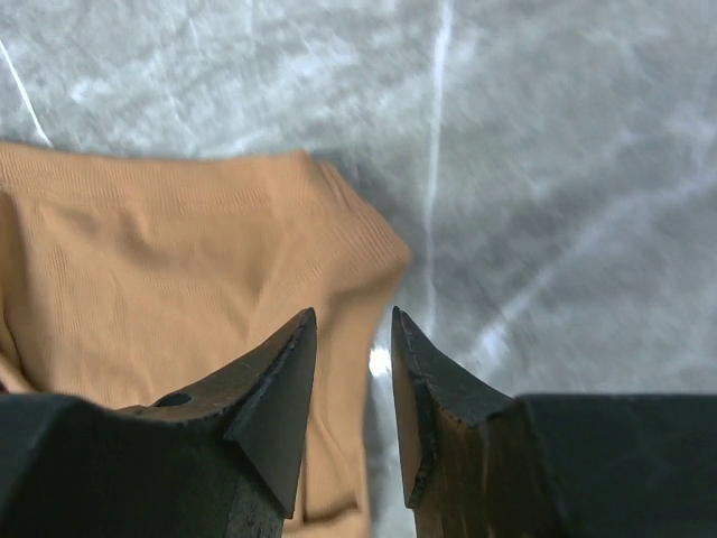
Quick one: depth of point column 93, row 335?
0.216 m
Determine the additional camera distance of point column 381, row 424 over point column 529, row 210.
0.029 m
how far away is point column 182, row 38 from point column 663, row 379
0.243 m
